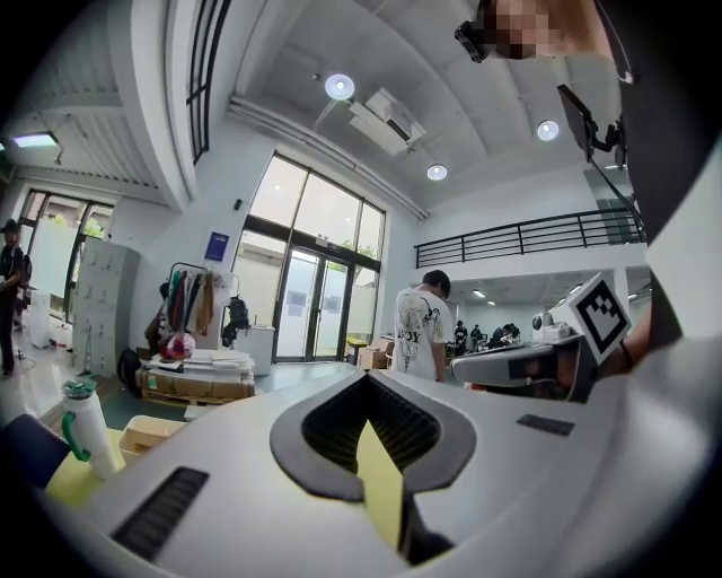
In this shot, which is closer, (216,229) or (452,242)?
(216,229)

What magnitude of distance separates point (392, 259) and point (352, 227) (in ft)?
4.64

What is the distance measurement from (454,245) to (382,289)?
245.7 centimetres

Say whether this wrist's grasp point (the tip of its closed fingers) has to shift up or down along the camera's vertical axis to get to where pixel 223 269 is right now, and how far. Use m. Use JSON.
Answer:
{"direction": "up", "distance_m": 0.345}

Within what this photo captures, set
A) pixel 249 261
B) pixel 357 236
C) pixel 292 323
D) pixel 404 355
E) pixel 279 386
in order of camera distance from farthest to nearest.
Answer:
1. pixel 357 236
2. pixel 292 323
3. pixel 249 261
4. pixel 279 386
5. pixel 404 355

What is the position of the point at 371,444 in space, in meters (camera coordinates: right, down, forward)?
(0.033, 0.599, 0.514)

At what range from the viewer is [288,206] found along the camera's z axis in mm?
3281

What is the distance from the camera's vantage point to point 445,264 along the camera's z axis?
4652 millimetres

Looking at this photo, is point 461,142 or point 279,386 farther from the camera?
point 461,142

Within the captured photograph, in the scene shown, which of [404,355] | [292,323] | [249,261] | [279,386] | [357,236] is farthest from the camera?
[357,236]

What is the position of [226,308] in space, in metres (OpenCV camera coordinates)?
(-2.316, 0.361, 2.427)

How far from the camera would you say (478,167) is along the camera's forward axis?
4.01 meters

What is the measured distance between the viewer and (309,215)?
360.1 centimetres

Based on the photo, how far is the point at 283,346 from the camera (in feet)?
10.23

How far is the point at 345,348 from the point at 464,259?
3907 mm

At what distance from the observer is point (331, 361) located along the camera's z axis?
3742 millimetres

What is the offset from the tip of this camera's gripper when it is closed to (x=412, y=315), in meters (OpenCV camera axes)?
(0.347, 0.149, 1.080)

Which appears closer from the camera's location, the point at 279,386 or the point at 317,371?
the point at 279,386

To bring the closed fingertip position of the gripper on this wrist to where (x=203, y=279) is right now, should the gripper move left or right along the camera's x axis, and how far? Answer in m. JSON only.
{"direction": "left", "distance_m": 2.144}

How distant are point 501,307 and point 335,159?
6.93 m

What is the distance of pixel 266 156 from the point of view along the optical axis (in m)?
2.70

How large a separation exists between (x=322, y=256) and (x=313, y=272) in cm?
43.3

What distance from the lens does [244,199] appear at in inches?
97.71

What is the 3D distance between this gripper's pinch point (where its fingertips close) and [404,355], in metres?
1.21

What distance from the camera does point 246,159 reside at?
244.6 cm

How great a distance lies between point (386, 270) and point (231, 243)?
3.61 metres

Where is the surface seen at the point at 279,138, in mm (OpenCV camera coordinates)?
(-1848, -3299, 2819)
